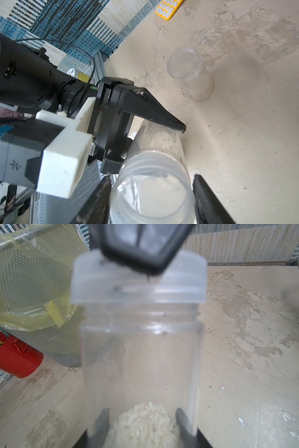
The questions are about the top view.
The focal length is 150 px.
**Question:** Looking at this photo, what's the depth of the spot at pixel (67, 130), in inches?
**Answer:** 4.2 in.

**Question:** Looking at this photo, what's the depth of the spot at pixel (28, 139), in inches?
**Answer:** 3.6 in.

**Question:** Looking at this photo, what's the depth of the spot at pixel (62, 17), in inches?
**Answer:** 21.2 in.

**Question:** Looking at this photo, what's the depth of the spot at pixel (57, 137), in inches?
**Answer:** 3.9 in.

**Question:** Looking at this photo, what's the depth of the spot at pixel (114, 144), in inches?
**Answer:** 7.4 in.

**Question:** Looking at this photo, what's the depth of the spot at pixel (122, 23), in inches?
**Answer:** 24.8 in.

